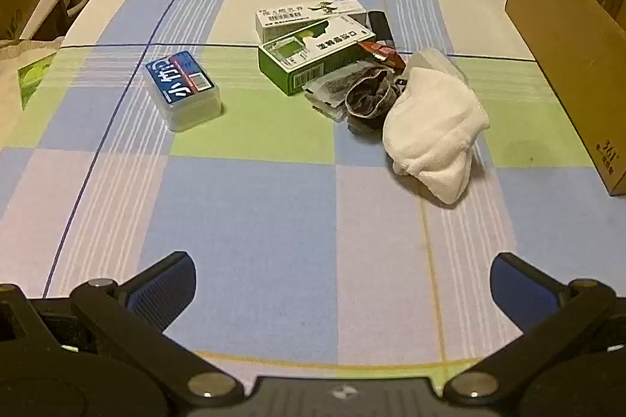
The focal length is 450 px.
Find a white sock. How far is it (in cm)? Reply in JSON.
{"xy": [437, 132], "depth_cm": 34.8}
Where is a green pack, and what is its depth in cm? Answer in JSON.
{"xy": [317, 54], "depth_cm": 44.8}
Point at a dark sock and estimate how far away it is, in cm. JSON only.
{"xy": [368, 93], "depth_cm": 40.6}
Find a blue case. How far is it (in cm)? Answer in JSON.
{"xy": [184, 87], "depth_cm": 39.7}
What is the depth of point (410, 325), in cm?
29.4
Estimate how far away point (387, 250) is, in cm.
33.5
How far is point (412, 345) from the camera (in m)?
0.285
